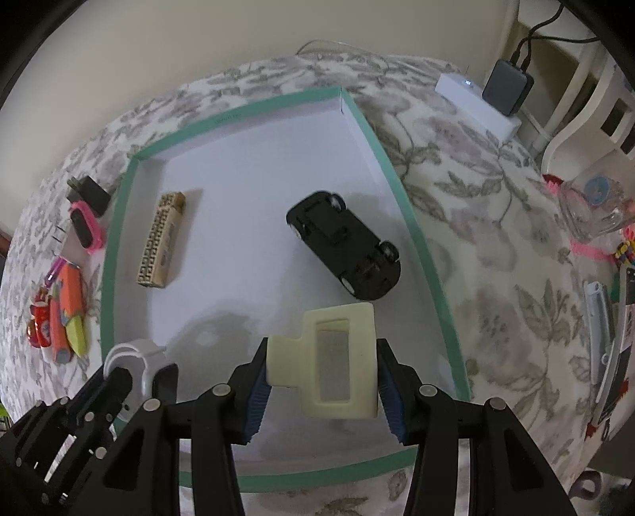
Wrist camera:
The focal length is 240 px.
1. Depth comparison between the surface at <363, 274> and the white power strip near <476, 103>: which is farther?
white power strip near <476, 103>
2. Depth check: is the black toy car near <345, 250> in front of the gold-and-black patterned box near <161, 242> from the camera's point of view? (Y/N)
Y
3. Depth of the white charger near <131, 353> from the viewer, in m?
0.10
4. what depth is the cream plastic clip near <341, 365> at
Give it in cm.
14
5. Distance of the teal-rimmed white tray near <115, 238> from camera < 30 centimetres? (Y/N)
Y
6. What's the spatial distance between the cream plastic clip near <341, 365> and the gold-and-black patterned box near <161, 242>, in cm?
16
